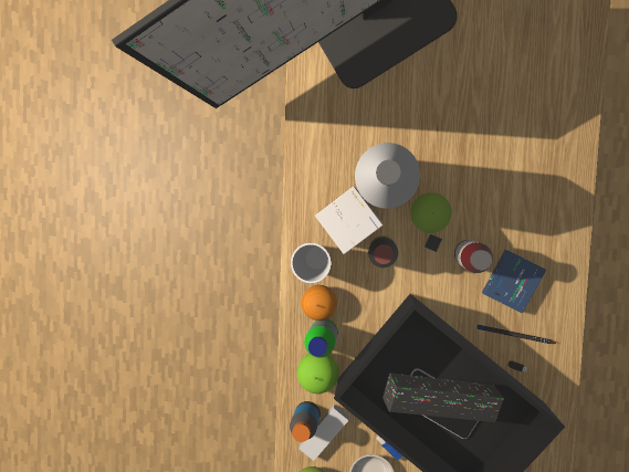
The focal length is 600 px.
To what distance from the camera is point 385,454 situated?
3.526ft

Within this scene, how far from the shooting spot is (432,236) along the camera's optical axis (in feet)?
3.392

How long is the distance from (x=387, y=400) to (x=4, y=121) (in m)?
1.556

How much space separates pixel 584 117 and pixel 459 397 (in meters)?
0.506

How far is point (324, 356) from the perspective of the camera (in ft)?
3.263

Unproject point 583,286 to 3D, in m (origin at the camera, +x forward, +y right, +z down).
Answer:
(1.027, 0.457, 0.087)

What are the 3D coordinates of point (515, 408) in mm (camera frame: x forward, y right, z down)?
(1044, 352, 302)

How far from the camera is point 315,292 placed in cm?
102.4

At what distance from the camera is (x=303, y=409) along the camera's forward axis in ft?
3.409

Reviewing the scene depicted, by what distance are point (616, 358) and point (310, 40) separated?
134.7 centimetres

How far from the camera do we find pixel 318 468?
3.482 feet

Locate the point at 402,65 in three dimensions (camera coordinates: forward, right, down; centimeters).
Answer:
(104.2, 15.0, -28.8)

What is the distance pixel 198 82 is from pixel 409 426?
679 mm

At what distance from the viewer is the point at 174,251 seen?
1.850m

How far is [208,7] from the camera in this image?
2.130ft

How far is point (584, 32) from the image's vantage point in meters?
1.009
